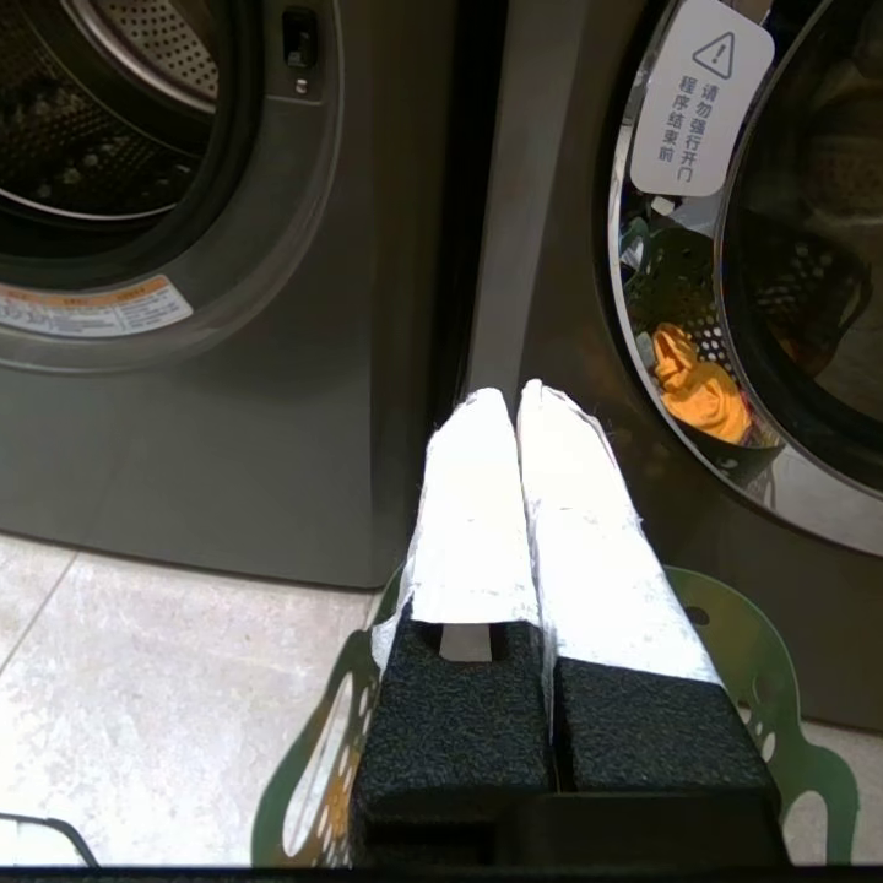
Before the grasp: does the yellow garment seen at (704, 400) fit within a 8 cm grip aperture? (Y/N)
Y
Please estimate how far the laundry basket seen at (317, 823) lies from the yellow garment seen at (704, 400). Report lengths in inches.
13.8 in
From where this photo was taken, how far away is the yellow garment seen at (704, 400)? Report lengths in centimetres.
52.1 cm
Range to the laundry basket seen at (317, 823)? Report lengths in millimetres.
445 mm
